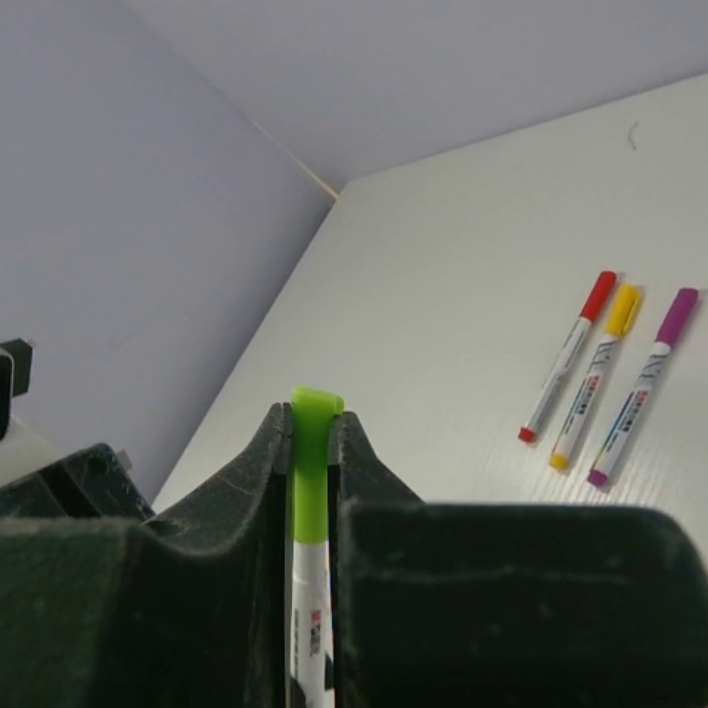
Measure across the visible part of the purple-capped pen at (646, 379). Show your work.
Real size: about 14.1 cm
Opposite edges: (596, 484), (691, 287)
Size in the image = sqrt((691 - 596)^2 + (484 - 287)^2) = 219 px
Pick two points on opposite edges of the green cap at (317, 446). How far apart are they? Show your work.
Real size: about 4.1 cm
Opposite edges: (317, 390), (317, 542)
Size in the image = 542 - 390 = 152 px
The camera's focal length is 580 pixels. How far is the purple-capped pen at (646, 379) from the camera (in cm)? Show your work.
Distance from the camera = focal length * real size / size in the image = 580 * 14.1 / 219 = 37.3 cm
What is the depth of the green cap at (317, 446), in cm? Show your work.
Distance from the camera = focal length * real size / size in the image = 580 * 4.1 / 152 = 15.6 cm
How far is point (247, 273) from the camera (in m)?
0.88
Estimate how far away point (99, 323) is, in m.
0.76
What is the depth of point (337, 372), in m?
0.63
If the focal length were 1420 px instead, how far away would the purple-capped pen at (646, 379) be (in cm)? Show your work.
Distance from the camera = focal length * real size / size in the image = 1420 * 14.1 / 219 = 91.4 cm
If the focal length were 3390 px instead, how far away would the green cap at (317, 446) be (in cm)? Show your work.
Distance from the camera = focal length * real size / size in the image = 3390 * 4.1 / 152 = 91.4 cm
